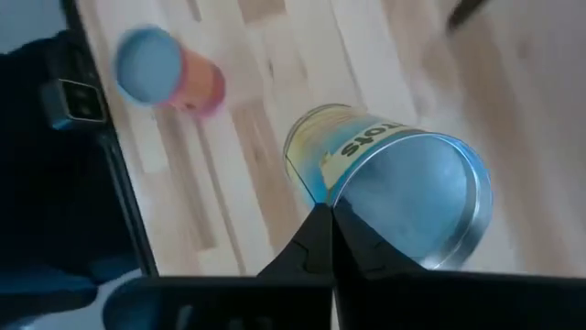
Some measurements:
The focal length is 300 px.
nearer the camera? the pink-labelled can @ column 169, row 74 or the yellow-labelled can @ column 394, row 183 the yellow-labelled can
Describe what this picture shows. A black gripper points at a can with a blue and yellow label on a wooden surface, with a smaller pinkish-orange cylindrical object nearby and something dark at the left edge.
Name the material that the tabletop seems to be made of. Wood
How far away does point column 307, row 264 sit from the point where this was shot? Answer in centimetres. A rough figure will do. I'd say 6 centimeters.
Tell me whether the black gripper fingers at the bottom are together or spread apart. Together
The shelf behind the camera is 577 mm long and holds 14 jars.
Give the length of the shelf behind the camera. 577 mm
